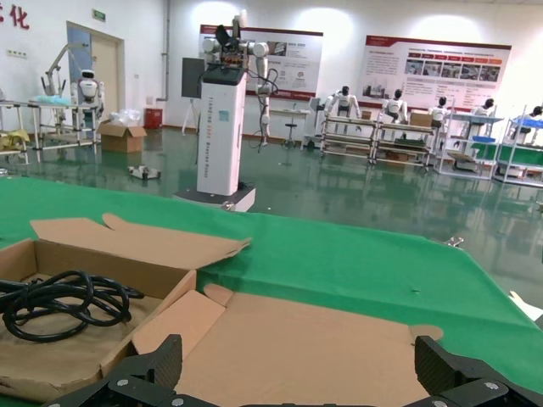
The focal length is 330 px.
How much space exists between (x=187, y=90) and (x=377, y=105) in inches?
146.23

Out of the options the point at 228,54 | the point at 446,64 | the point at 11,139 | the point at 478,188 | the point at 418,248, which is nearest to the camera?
the point at 418,248

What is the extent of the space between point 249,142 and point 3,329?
6164 millimetres

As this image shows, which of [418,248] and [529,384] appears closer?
[529,384]

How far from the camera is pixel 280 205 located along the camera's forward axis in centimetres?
345.1

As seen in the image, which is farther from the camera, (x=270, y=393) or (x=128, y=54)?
(x=128, y=54)

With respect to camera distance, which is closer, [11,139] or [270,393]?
[270,393]

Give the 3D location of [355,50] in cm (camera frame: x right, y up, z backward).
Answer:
(152.6, 290.1, -617.5)

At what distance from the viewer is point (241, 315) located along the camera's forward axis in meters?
0.420

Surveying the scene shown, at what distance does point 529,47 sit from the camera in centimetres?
564.5

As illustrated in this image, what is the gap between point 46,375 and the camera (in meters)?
0.310

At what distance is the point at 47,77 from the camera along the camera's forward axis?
4.976m

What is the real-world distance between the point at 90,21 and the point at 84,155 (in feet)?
8.424

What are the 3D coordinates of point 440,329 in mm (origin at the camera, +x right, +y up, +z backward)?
(225, -167, -443)

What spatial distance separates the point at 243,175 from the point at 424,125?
347.9 centimetres

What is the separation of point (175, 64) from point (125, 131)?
2515mm

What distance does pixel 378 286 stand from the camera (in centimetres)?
53.5

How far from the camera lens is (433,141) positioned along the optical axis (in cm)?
580.6

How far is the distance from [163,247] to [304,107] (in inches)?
250.39

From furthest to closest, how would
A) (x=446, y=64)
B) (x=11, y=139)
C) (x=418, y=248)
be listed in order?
(x=446, y=64) > (x=11, y=139) > (x=418, y=248)

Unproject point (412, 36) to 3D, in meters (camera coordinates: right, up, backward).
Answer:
(2.513, 3.044, -5.936)

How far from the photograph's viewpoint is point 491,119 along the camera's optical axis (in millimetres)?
5481

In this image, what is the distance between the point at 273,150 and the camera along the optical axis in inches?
244.36
